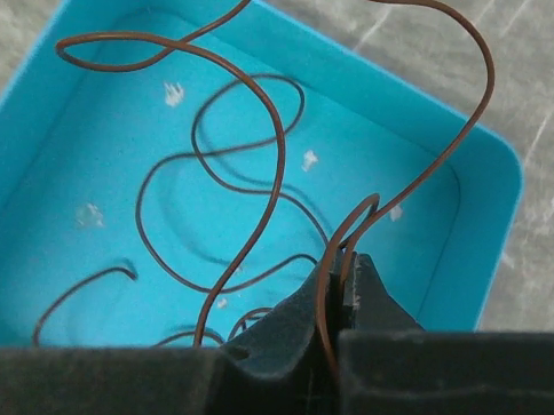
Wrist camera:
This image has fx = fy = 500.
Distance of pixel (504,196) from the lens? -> around 0.203 m
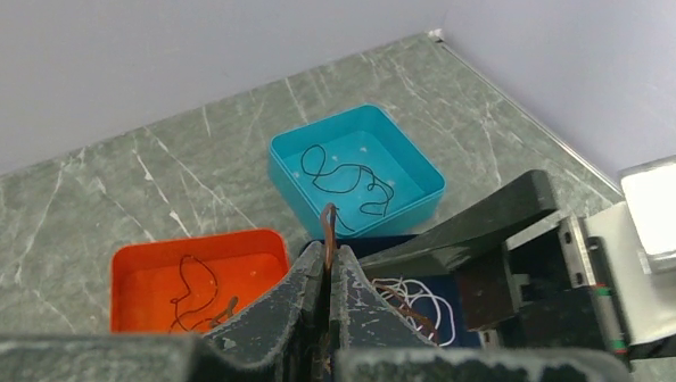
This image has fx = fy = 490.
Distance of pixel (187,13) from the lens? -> around 0.641 m
